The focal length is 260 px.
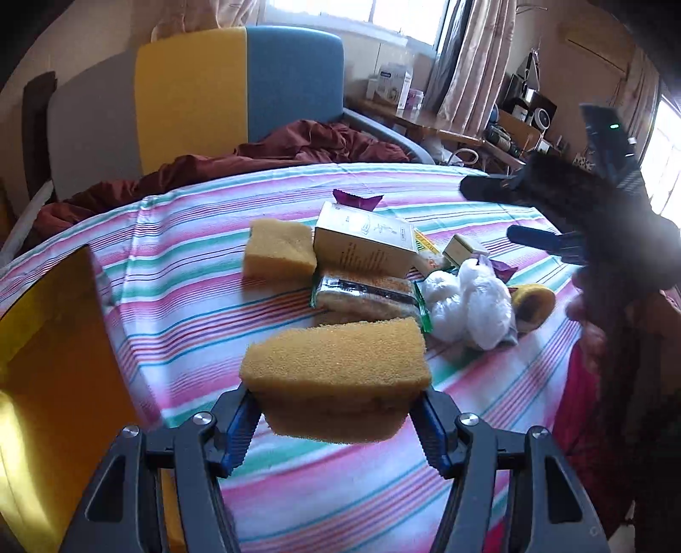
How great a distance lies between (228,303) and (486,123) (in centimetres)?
184.4

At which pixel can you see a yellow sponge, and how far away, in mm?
(336, 374), 91 mm

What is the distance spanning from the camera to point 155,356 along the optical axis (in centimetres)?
17.6

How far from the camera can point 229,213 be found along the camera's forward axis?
0.297m

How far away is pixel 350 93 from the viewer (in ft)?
3.380

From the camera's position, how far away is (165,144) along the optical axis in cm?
59.6

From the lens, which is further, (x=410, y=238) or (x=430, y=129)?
(x=430, y=129)

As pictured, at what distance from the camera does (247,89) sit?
2.010ft

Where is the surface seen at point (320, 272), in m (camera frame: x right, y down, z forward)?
(-0.013, -0.022, 0.235)

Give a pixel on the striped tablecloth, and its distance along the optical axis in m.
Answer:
(179, 289), 0.216 m

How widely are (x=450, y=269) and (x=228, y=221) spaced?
0.875 ft

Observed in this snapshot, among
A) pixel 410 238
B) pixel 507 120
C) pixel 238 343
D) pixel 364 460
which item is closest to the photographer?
pixel 364 460

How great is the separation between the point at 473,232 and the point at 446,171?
0.262 meters

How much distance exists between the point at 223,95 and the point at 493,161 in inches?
71.46

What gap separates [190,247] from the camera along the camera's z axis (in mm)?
251

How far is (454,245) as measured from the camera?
266mm

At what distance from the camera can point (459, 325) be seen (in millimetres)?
206

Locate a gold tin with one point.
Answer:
(47, 374)

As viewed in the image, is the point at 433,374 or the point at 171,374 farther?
the point at 433,374

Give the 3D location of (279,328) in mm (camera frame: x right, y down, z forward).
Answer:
(-45, 26, 209)

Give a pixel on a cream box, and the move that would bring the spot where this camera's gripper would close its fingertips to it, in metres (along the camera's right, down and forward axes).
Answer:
(365, 243), offset (0.028, -0.083, 0.101)
